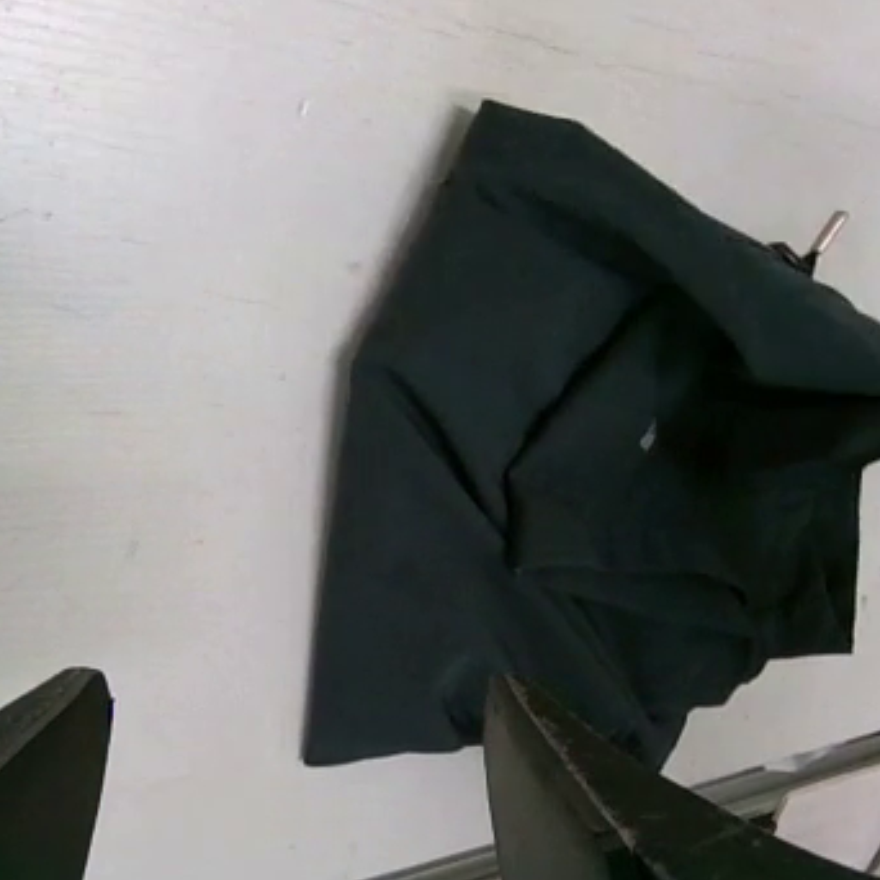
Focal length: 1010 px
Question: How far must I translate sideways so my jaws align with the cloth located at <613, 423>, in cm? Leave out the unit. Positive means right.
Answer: +11.7

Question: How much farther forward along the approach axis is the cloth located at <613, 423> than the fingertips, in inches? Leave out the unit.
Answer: 8.7

